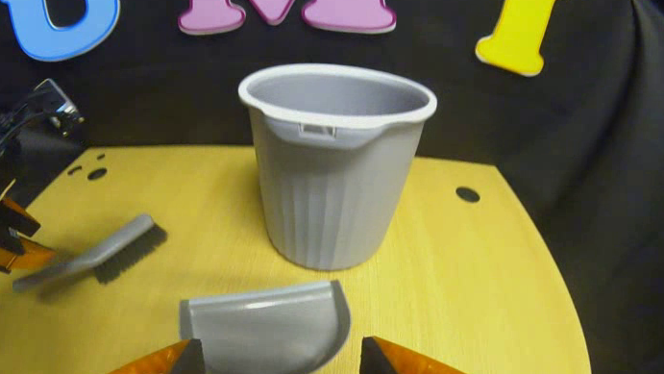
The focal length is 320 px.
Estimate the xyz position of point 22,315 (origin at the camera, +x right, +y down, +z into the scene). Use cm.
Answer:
(-44.8, 20.7, 23.6)

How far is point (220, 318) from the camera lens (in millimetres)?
314

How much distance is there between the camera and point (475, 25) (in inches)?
16.46

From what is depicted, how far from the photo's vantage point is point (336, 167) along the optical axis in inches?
11.03

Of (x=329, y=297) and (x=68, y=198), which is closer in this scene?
(x=329, y=297)

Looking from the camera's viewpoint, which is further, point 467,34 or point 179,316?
point 467,34

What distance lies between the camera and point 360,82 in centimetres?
37.9

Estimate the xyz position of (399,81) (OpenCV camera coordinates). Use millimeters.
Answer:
(86, -146, 350)

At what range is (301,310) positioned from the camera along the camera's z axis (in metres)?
0.34

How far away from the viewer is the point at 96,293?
0.31 metres

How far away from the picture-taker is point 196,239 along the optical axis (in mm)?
435

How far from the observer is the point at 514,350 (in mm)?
301

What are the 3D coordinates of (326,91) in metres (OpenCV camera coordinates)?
(-0.004, -0.145, 0.397)

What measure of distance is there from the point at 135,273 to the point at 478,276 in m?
0.51

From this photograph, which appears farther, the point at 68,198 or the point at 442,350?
the point at 68,198

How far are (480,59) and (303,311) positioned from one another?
1.794 feet

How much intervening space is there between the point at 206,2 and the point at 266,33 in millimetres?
120

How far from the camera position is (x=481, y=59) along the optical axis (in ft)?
1.54

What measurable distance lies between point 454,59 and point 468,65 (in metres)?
0.03

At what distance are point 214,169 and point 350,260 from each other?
387 millimetres

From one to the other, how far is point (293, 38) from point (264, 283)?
43.6 cm
